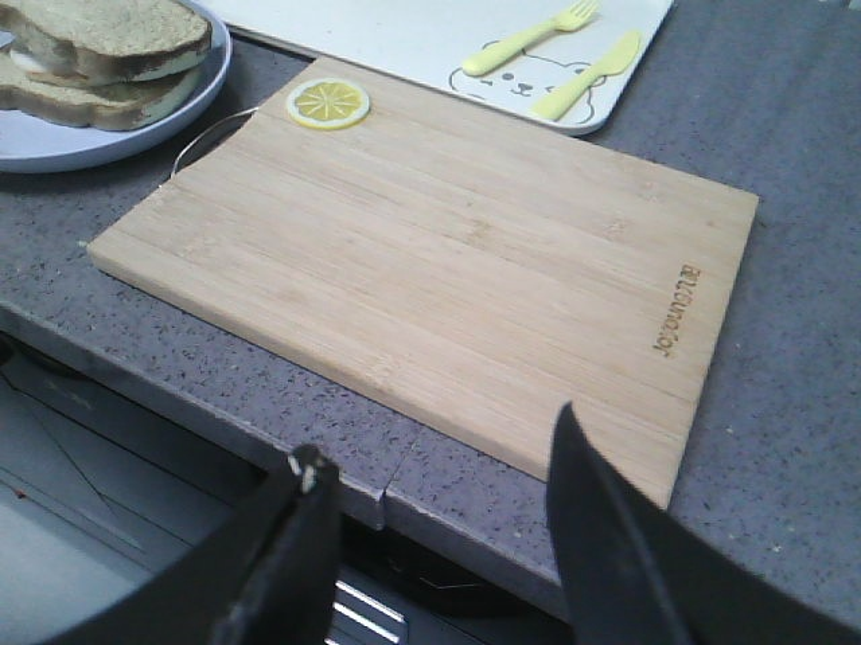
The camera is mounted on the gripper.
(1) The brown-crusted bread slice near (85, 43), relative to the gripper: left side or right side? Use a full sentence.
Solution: Compared with the jaws, the brown-crusted bread slice near (85, 43) is off to the left.
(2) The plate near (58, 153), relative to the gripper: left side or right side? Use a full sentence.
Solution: Compared with the jaws, the plate near (58, 153) is off to the left.
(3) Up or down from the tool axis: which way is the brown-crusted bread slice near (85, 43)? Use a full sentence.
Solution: To aim directly at the brown-crusted bread slice near (85, 43), the end effector must shift, in its own frame, up.
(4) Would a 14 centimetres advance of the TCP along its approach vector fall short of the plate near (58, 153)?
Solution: Yes.
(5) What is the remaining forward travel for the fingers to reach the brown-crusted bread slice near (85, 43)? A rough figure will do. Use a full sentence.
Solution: The forward distance from the fingertips along the gripper's axis to the brown-crusted bread slice near (85, 43) is 14 inches.
